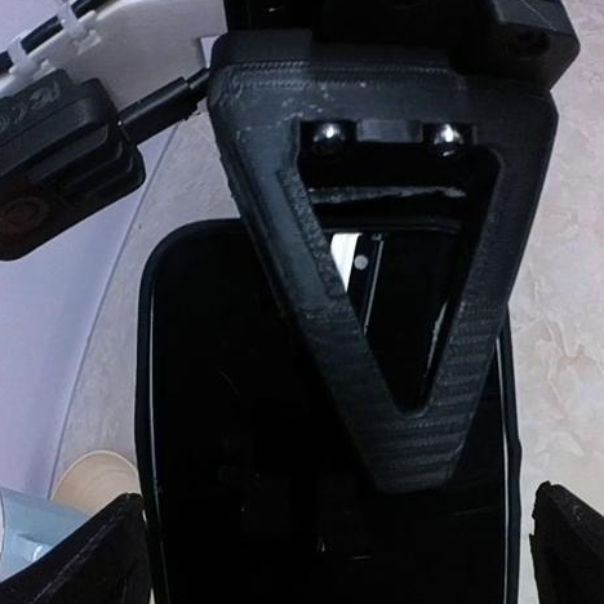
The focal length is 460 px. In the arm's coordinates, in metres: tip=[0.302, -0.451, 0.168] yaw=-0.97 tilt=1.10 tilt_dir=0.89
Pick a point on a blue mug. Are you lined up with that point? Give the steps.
Blue mug: at (16, 525)
Going straight down, the gripper lands at: (340, 520)
Gap right in the picture ≈ -0.296 m
Gap up in the picture ≈ -0.013 m
Picture right, in the arm's axes = (cos(yaw), sin(yaw)) = (cos(-0.97), sin(-0.97)) = (0.565, -0.825)
Picture up, in the arm's axes = (-sin(yaw), cos(yaw)) = (0.825, 0.565)
Move = gap right · picture right + gap up · picture up = -0.296 · (0.565, -0.825) + (-0.013) · (0.825, 0.565) = (-0.178, 0.237) m
Target = tip + move = (0.302, -0.451) + (-0.178, 0.237) = (0.124, -0.214) m
Length of the move = √((-0.178)² + 0.237²) = 0.296 m
Lined up (within 0.02 m)? 0.296 ≥ 0.02, so no
